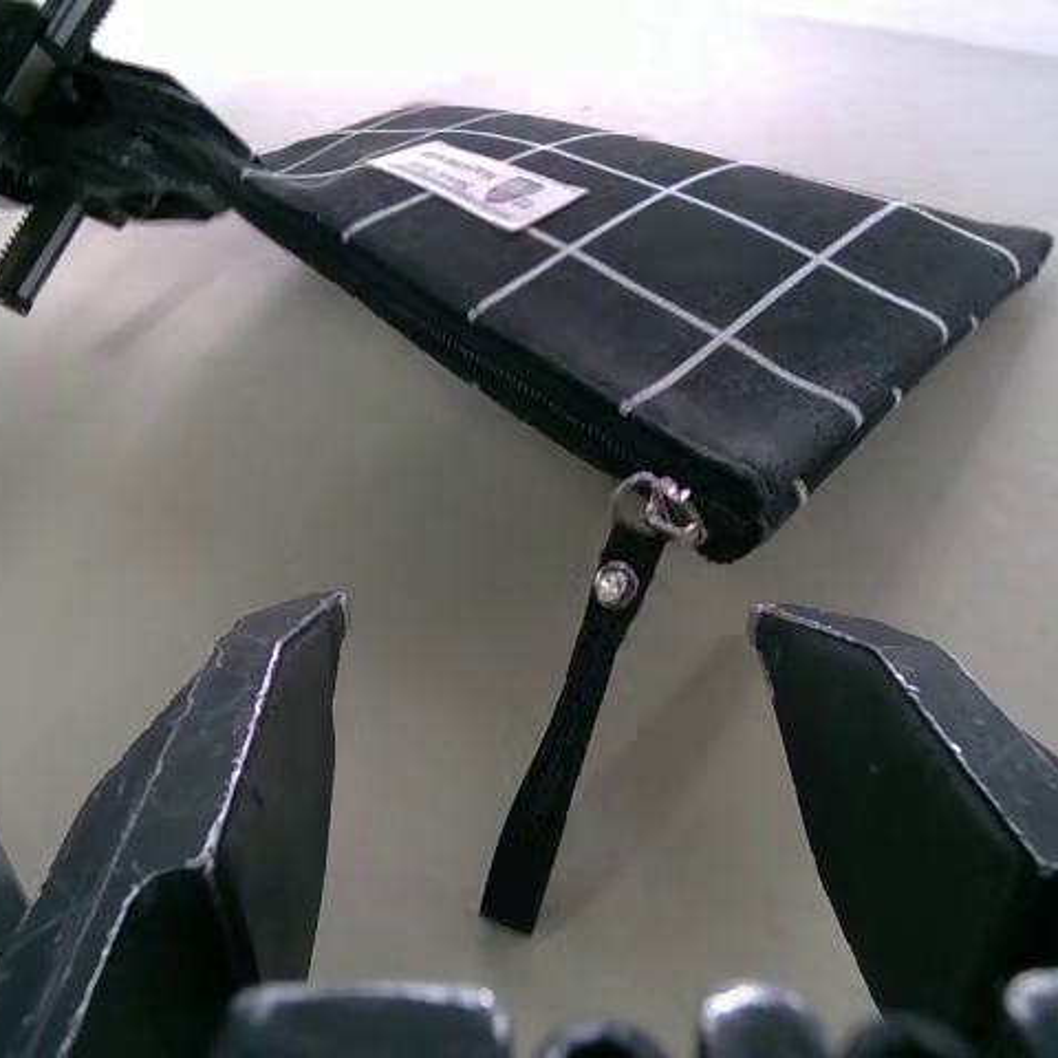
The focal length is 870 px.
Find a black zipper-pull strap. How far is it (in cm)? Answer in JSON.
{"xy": [532, 832], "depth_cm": 12.9}
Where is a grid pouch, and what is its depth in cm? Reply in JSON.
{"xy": [708, 325], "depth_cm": 15.3}
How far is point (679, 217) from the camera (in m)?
0.18
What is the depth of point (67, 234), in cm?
25.3
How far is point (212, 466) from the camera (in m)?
0.23
